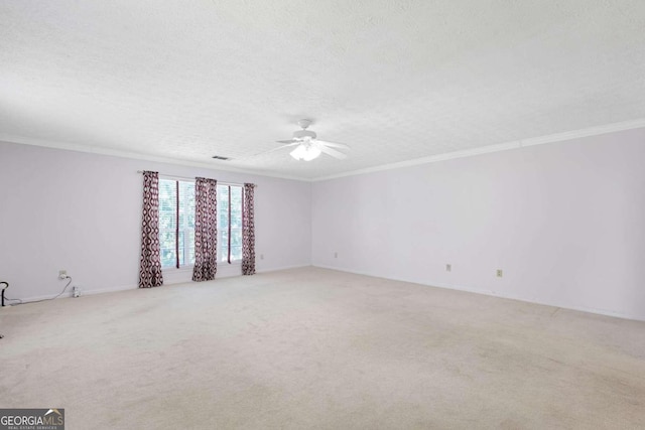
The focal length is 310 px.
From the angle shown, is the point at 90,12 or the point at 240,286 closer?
the point at 90,12

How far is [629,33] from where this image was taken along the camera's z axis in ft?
6.83

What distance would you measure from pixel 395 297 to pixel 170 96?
14.0 ft

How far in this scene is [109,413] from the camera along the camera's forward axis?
201 centimetres

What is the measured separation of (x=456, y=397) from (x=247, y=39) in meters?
2.95

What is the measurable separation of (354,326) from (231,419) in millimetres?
1957

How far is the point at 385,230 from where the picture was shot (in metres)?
6.92

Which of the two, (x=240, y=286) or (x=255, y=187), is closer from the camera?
(x=240, y=286)

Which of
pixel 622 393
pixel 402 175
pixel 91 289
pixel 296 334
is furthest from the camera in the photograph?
pixel 402 175

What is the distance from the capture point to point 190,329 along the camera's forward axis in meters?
3.57

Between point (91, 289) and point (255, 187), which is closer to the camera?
point (91, 289)

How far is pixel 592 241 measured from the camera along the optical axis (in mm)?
4262

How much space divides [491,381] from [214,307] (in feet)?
11.8

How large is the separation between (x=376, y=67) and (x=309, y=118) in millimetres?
1345

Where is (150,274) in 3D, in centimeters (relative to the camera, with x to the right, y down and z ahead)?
(-329, 114, 585)

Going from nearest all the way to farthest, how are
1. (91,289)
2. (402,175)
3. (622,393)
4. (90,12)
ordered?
(90,12)
(622,393)
(91,289)
(402,175)

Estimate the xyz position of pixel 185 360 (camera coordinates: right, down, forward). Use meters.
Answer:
(-1.25, 1.33, 2.79)

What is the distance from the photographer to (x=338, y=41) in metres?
2.17

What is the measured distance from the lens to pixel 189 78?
272cm

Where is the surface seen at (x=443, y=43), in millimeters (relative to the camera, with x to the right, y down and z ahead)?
(873, -1231, 2193)

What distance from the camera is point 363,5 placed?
5.96 ft

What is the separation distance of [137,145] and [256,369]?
4367 millimetres

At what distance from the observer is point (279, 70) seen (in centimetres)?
259
